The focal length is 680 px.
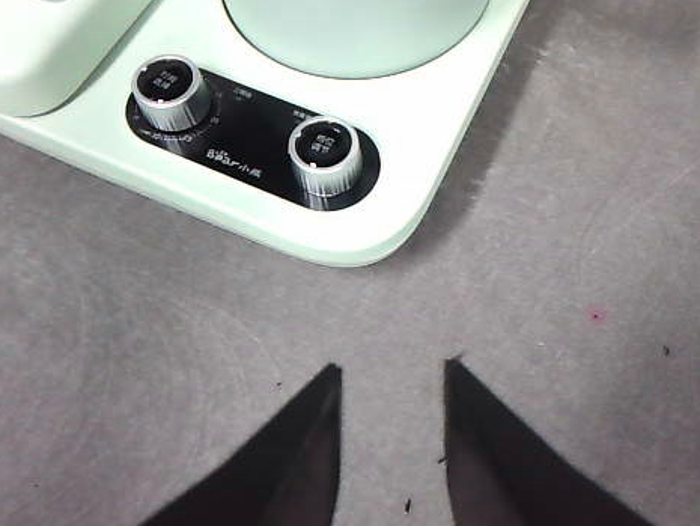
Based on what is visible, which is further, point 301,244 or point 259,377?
point 259,377

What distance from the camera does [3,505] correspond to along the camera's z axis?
327 millimetres

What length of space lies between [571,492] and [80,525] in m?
0.30

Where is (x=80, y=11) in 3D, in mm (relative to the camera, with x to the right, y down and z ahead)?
(-131, -123, 335)

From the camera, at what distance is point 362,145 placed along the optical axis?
1.075 ft

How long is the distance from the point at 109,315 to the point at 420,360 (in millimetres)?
162

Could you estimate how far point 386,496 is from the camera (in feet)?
1.04

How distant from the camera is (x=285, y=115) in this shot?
34.0 cm

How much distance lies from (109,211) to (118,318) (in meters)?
0.07

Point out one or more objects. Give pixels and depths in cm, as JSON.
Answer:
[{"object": "steamer", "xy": [363, 5], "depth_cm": 30.3}]

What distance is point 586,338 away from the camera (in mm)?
341

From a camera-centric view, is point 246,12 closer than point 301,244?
No

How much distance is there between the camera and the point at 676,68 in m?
0.41

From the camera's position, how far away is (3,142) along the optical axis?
0.41m

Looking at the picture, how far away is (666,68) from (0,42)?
37.0 centimetres

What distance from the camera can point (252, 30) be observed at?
34.9cm

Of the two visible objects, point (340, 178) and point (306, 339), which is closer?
point (340, 178)

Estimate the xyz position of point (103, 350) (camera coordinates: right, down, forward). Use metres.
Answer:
(-0.124, 0.044, 0.354)
